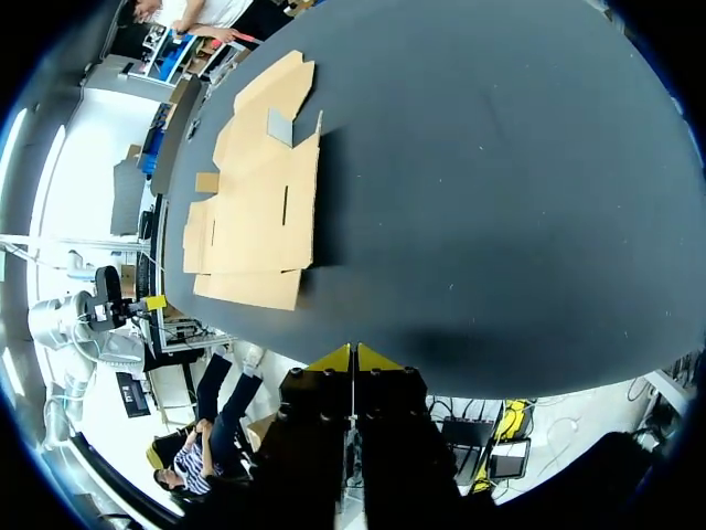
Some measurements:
Would you say the spot at pixel (444, 427) lies more than 100 cm from where the camera is? True or false?

False.

what's the real distance the spot at pixel (178, 404) to the spot at pixel (394, 353)

372.7 cm.

How much is the distance from the spot at pixel (267, 177) to the spot at pixel (318, 191)?

9.5 cm.

Compare the spot at pixel (178, 404) with the spot at pixel (394, 353): which one is closer to the camera?

The spot at pixel (394, 353).

Tell me how far into the scene the spot at pixel (431, 191) sits, measured from the camera.

15.1 cm.

More than 50 cm between the camera and the spot at pixel (267, 177)? True or false?

False.

What's the camera depth reading for the spot at pixel (202, 426)?

115.6 cm.

I'm wondering how far the spot at pixel (202, 426) is from the spot at pixel (431, 191).

203.3 cm.

